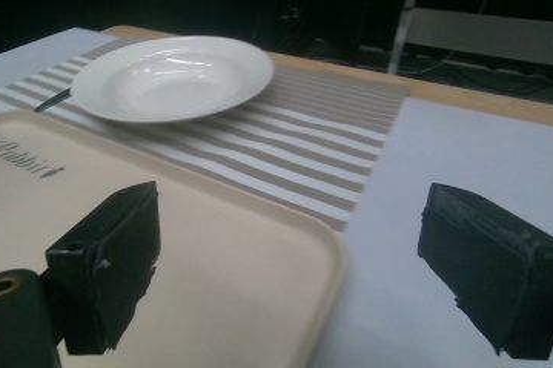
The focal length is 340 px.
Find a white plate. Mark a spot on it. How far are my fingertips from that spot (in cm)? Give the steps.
Where the fingertips would meet: at (282, 203), depth ≈ 11.2 cm
White plate: at (169, 77), depth ≈ 41.1 cm
Forward = object depth - fingertip depth = 41.1 - 11.2 = 29.9 cm
Right of the fingertips ≈ -11.5 cm
Down from the fingertips ≈ -13.8 cm
Straight-line distance = √(forward² + right² + down²) = √(29.9² + (-11.5)² + (-13.8)²) = 34.9 cm
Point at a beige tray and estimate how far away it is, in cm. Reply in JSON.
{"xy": [221, 253], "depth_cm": 22.1}
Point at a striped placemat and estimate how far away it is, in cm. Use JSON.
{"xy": [315, 146], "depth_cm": 31.0}
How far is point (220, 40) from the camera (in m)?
0.43
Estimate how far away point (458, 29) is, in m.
1.43
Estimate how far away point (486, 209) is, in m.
0.07
